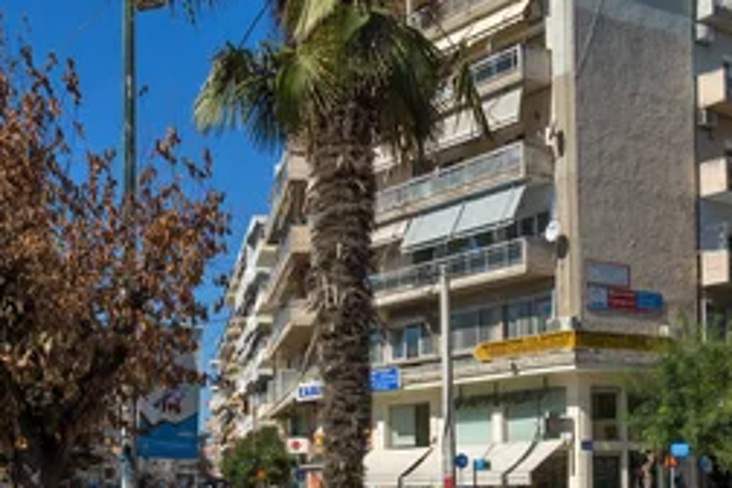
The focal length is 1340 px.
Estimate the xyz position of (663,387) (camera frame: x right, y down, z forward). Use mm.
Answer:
(8701, 4199, 38910)

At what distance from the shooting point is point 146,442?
45.4 ft

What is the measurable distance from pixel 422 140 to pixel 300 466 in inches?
2373

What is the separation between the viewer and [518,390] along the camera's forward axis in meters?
46.5

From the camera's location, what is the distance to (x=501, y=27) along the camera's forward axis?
4628 cm

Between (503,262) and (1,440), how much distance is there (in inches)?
1355

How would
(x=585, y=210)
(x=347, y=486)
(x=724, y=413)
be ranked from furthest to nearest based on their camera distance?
(x=585, y=210) → (x=724, y=413) → (x=347, y=486)

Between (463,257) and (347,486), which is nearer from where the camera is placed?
(347,486)

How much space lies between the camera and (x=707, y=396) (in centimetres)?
3804

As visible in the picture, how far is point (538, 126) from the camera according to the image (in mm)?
46334

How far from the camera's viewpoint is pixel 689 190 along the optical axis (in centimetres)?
4702

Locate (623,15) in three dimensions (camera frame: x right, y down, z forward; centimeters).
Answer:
(886, -785, 4617)

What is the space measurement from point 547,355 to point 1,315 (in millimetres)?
33887

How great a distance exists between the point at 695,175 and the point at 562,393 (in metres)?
9.33

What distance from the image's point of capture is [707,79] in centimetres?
4728

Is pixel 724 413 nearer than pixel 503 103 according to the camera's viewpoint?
Yes

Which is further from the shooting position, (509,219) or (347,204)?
(509,219)

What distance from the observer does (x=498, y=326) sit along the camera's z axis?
4730cm

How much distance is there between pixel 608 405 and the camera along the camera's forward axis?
4487cm

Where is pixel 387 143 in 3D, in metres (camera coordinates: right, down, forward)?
(0.18, -0.82, 11.00)

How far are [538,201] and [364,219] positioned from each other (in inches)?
1387

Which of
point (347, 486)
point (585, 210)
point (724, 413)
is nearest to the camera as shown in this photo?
point (347, 486)

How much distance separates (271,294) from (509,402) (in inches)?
1178
